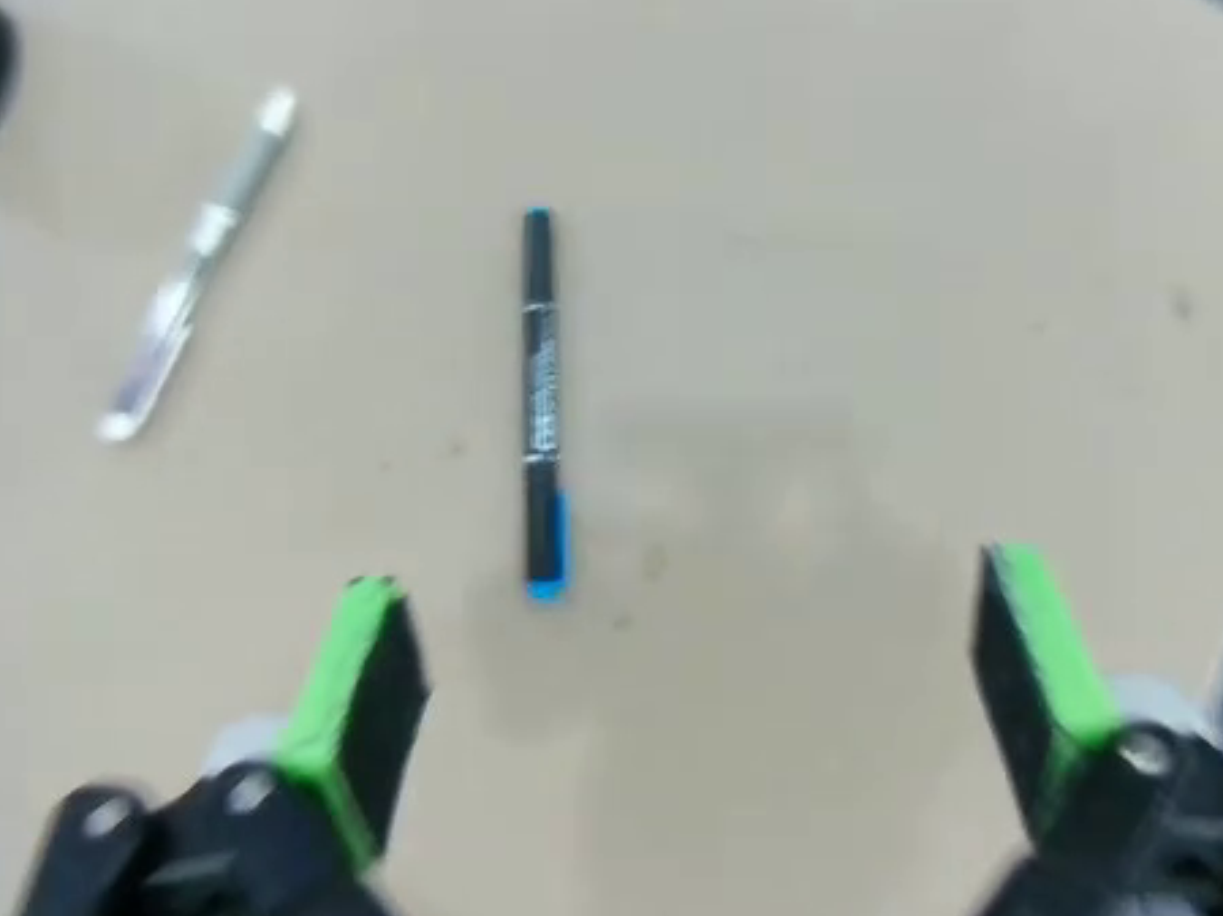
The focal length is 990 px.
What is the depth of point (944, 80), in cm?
35.9
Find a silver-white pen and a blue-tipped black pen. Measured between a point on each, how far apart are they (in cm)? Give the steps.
Silver-white pen: at (169, 322), depth ≈ 32.6 cm
Blue-tipped black pen: at (544, 539), depth ≈ 31.9 cm
Gap across the image ≈ 15.8 cm
Depth gap = 32.6 - 31.9 = 0.7 cm
Total distance = √(gap across the image² + depth gap²) = √(15.8² + 0.7²) = 15.8 cm
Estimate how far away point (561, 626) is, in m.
0.33
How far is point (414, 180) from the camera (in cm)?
34.2
